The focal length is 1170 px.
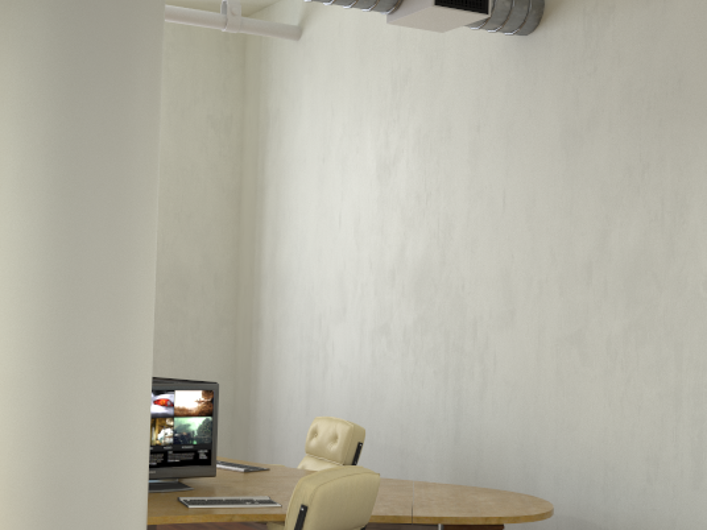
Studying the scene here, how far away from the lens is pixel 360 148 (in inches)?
355

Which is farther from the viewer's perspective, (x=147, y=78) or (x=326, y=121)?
(x=326, y=121)

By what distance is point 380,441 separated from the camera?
28.2 ft

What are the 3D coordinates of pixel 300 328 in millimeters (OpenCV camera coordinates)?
(-451, 531, 9686)

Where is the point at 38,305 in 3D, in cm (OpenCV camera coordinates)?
(-86, 11, 312)

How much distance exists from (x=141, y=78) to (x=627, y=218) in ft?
13.0

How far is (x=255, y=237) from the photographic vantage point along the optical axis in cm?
1048

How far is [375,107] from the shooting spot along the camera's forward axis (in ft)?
29.1

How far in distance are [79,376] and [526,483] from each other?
4557mm

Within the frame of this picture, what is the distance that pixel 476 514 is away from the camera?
5762 mm

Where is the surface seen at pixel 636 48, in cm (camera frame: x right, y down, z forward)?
(153, -119, 664)

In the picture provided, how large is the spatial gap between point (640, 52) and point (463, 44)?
5.35ft

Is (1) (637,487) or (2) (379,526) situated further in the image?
(1) (637,487)

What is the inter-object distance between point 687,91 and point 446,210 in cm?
212

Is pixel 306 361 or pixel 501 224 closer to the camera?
pixel 501 224

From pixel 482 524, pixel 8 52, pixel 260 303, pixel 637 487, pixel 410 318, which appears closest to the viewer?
pixel 8 52

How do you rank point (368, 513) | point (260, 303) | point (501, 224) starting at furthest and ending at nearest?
point (260, 303), point (501, 224), point (368, 513)

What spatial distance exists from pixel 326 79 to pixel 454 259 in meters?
2.33

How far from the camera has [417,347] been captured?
8.25 metres

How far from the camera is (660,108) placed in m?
6.46

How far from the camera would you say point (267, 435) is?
10.1 metres

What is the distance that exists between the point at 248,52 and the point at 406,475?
446 cm

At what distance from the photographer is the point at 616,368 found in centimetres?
663
